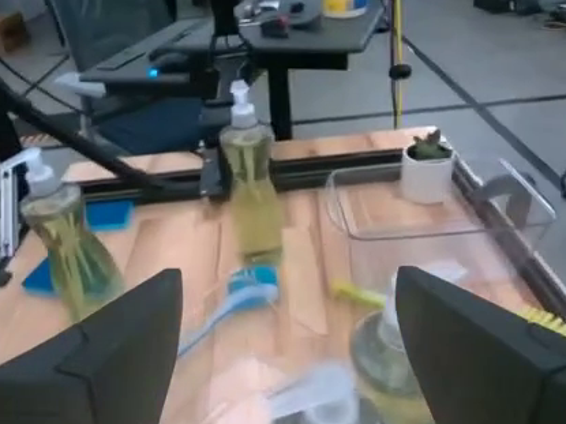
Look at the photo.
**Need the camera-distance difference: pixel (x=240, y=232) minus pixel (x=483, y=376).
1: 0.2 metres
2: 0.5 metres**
2

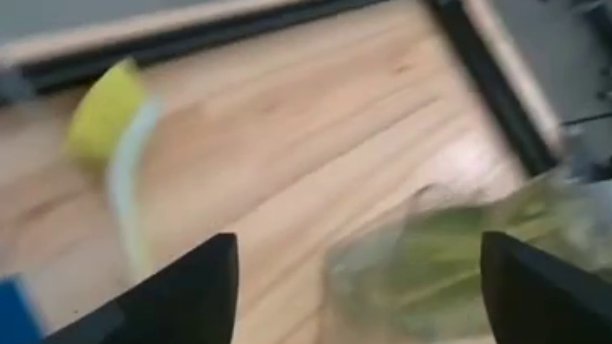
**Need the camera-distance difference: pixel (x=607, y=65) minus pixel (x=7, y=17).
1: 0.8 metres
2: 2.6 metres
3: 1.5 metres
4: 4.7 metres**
2

